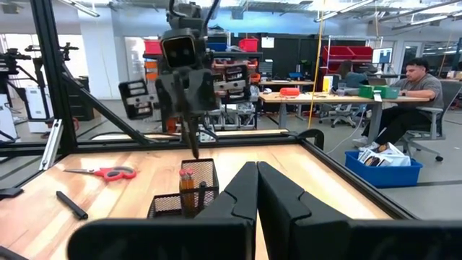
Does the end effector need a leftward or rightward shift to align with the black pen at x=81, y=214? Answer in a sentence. From the hand's current position, the black pen at x=81, y=214 is to the left.
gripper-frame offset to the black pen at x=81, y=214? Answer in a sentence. Using the gripper's own axes, the move from the fingertips to the black pen at x=81, y=214 is 27.3 cm left, 22.2 cm down and 23.0 cm forward.
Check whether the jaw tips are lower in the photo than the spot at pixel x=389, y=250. No.
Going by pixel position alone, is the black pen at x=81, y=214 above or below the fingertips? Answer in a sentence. In the image, the black pen at x=81, y=214 is below the fingertips.
